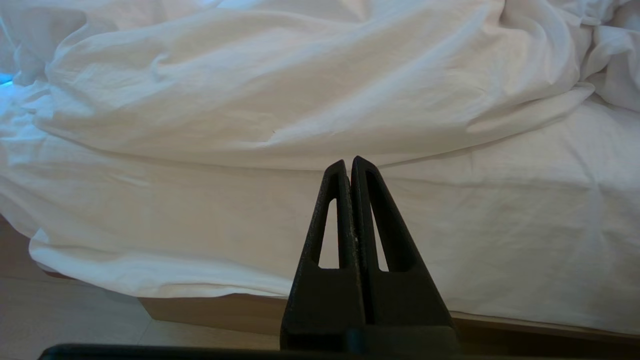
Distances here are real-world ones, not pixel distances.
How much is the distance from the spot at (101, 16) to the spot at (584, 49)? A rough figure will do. 0.60 meters
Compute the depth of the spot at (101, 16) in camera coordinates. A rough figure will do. 0.40 meters
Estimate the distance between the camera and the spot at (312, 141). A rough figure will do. 0.35 meters
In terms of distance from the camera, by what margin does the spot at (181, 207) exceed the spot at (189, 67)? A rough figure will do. 0.10 meters
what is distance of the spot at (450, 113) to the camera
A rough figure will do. 0.32 meters
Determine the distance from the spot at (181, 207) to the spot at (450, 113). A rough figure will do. 0.37 meters
